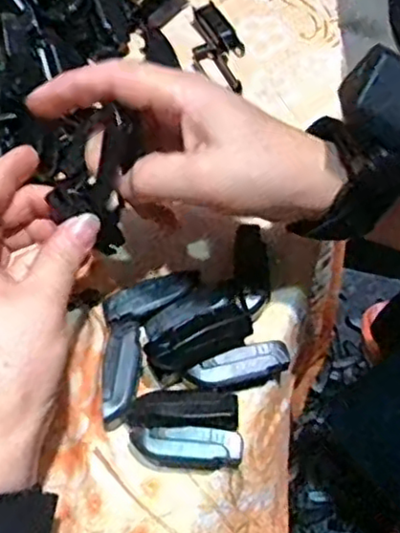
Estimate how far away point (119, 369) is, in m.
0.341
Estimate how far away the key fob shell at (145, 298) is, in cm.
36.5
